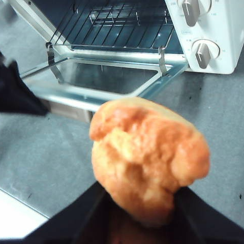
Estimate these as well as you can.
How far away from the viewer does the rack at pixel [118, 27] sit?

49.5 cm

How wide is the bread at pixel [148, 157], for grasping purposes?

4.6 cm

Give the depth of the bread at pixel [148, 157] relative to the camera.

8.6 cm

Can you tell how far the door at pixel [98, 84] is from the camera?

47.6 cm

